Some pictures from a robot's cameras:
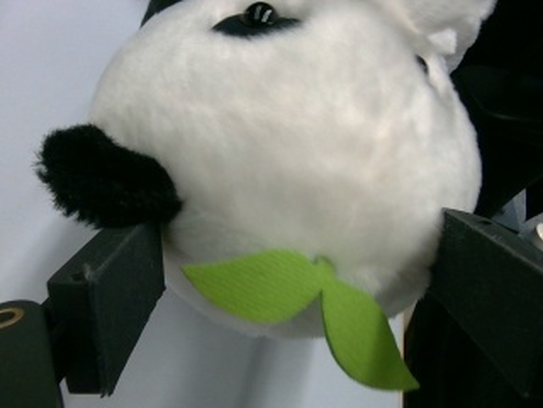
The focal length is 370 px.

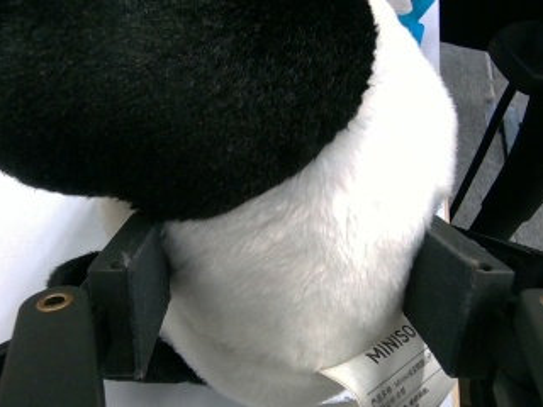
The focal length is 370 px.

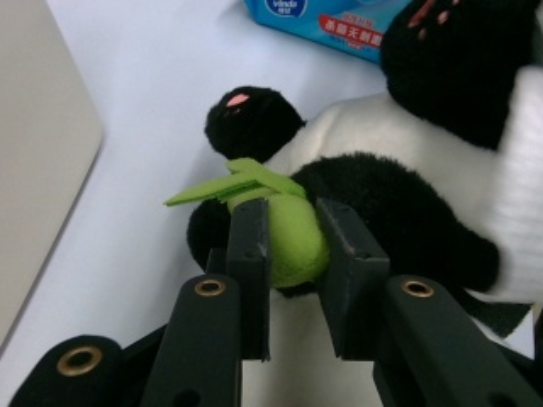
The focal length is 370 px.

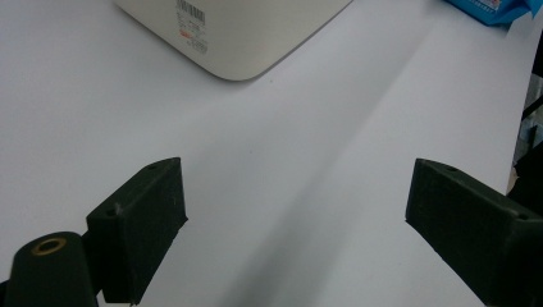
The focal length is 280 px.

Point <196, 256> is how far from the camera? 0.164 m
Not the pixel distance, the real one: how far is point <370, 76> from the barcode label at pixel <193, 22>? 0.168 m
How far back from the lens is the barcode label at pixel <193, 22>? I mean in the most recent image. 0.186 m
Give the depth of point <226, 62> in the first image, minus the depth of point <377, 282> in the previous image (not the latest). 0.032 m
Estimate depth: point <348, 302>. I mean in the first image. 0.084 m
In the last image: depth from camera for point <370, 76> 0.265 m
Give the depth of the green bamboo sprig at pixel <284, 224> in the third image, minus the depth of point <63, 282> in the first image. 0.032 m
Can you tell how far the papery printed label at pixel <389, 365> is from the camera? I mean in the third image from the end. 0.087 m
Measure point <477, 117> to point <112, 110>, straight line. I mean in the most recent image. 0.320 m
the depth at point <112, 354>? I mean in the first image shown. 0.070 m
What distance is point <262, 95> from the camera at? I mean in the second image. 0.071 m
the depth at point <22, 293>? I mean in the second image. 0.190 m
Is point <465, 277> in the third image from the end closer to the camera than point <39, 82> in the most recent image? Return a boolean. true
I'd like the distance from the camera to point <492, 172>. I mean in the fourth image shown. 0.235 m
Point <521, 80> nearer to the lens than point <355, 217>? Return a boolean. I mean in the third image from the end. false
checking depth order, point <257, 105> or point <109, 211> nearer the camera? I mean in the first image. point <109, 211>
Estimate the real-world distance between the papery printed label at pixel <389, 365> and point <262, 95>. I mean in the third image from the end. 0.067 m
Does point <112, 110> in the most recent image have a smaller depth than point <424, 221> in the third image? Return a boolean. false
